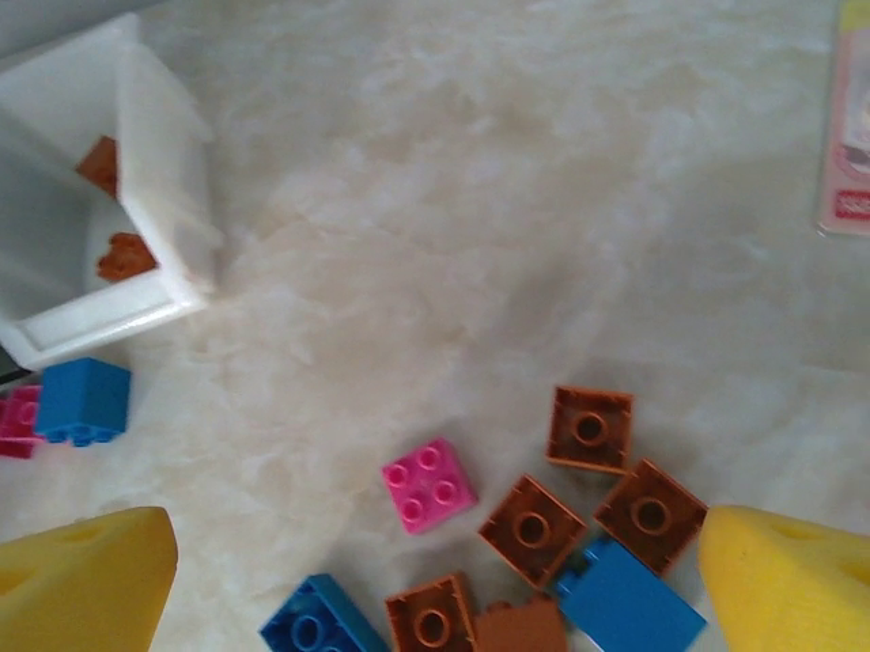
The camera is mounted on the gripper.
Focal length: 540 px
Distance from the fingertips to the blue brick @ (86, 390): 0.27m.
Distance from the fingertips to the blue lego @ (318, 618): 0.16m.
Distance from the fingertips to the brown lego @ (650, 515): 0.14m.
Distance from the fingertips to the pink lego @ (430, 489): 0.14m.
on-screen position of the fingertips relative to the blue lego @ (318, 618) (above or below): Above.
